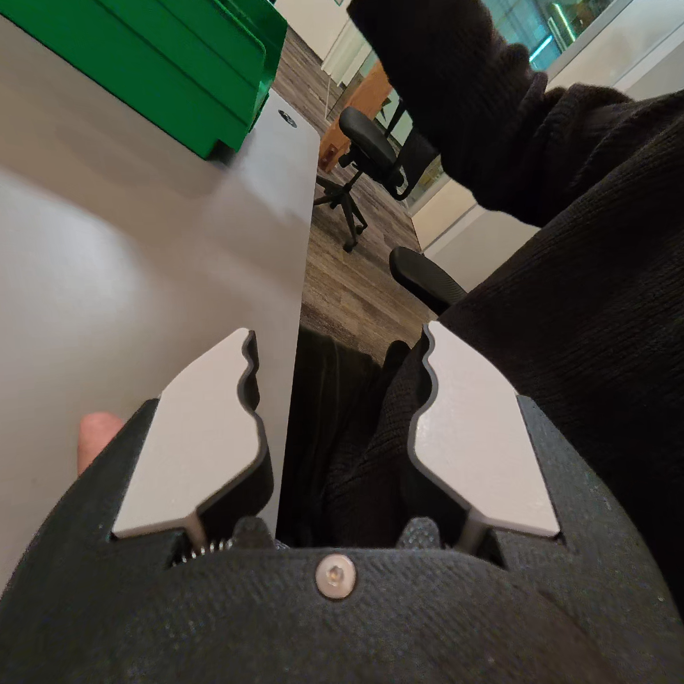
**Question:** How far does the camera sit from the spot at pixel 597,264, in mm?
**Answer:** 240 mm

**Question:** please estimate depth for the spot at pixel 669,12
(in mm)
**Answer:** 2416 mm

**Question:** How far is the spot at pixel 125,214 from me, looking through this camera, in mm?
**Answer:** 206 mm

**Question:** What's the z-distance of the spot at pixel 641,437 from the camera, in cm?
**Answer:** 18.8 cm

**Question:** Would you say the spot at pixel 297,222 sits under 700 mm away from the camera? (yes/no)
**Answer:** yes

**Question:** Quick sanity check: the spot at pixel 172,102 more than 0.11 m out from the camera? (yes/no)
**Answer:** yes

